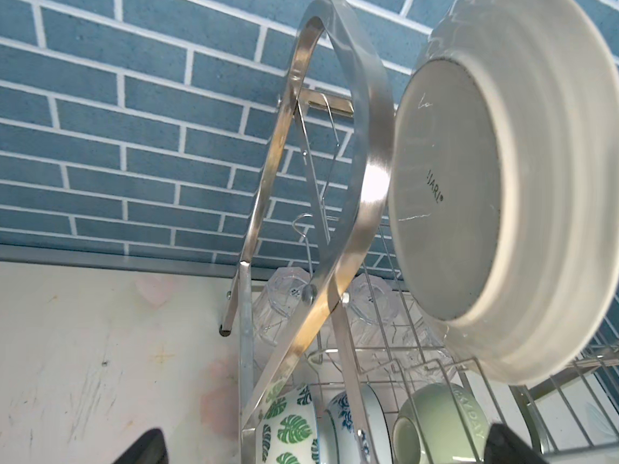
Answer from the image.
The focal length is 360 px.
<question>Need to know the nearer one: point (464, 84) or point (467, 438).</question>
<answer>point (464, 84)</answer>
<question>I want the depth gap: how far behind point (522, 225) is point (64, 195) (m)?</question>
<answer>0.32</answer>
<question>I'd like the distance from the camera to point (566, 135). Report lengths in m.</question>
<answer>0.12</answer>
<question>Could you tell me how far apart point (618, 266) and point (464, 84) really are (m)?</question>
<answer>0.09</answer>
